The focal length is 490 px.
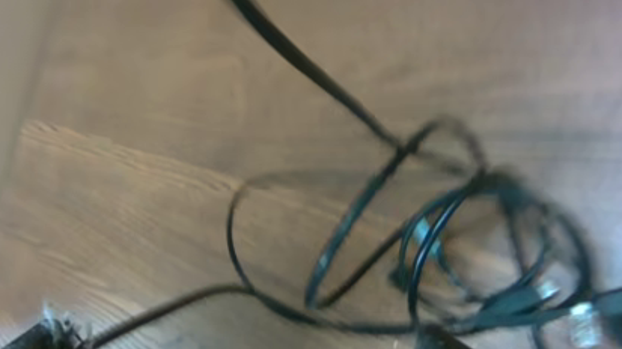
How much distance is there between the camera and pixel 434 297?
1.152 feet

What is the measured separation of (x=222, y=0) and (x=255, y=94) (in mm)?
140

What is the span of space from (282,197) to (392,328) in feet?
0.478

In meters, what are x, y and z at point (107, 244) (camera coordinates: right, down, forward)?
(-0.246, 0.085, 0.567)

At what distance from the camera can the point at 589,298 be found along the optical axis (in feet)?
0.996

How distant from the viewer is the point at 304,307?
1.322ft

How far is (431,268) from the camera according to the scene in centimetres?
35.6

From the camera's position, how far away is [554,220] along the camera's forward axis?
1.059 feet

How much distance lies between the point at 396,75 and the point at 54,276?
508mm

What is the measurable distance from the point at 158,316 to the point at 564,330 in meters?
0.362

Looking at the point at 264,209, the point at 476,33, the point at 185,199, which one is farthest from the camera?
the point at 185,199

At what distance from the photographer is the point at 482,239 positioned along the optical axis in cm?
34.3

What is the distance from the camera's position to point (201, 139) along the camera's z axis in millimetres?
515

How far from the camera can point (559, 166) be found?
0.328 metres

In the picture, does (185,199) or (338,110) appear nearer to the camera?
(338,110)

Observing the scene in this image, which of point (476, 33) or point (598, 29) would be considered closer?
point (598, 29)

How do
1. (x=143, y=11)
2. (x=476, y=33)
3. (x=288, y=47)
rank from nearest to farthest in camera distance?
(x=476, y=33) < (x=288, y=47) < (x=143, y=11)

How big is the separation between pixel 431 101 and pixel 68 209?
0.498m

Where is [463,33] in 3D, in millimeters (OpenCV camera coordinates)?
(113, -106, 382)

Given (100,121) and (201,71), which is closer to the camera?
(201,71)

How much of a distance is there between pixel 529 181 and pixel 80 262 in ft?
1.688

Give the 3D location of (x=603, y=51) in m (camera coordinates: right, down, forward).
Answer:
(0.182, -0.077, 0.330)

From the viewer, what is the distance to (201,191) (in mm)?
497
